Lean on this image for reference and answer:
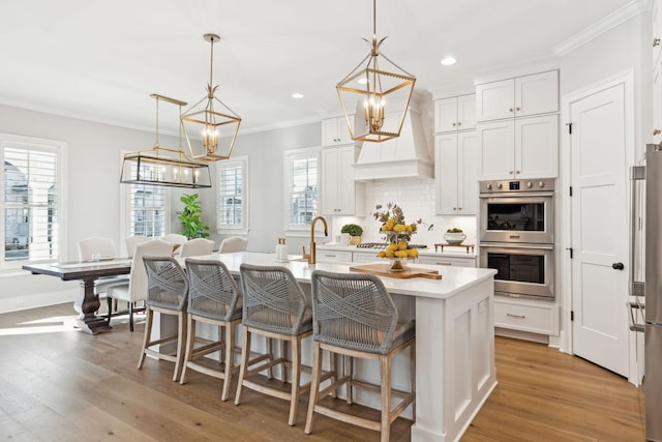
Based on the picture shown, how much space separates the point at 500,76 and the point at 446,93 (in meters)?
0.71

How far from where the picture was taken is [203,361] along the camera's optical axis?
140 inches

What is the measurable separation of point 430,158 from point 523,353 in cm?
260

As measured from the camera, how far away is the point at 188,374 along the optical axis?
10.9 ft

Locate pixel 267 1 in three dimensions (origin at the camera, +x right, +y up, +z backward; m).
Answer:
(-0.48, 1.64, -2.99)

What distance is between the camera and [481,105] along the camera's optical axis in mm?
4488

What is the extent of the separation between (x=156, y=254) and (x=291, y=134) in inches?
126

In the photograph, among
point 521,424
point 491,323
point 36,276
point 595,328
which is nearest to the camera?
point 521,424

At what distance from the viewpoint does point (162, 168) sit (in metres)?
6.16

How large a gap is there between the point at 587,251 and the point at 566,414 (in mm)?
1597

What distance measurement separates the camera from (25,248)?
5.62 meters

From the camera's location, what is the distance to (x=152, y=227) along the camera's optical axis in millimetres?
7129

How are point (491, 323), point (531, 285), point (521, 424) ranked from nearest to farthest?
1. point (521, 424)
2. point (491, 323)
3. point (531, 285)

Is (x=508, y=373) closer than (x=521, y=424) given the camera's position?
No

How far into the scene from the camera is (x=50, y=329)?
4.62 metres

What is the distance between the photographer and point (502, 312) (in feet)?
14.3

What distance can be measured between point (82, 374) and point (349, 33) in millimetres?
3671

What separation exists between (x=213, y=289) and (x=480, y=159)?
10.5ft

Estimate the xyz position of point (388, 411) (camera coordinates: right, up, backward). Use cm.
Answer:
(31, -102, -215)

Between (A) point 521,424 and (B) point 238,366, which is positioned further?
(B) point 238,366

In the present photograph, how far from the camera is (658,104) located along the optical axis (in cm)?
251

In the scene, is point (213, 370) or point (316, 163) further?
point (316, 163)

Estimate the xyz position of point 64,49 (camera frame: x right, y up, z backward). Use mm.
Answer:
(-2525, 1628, -3793)
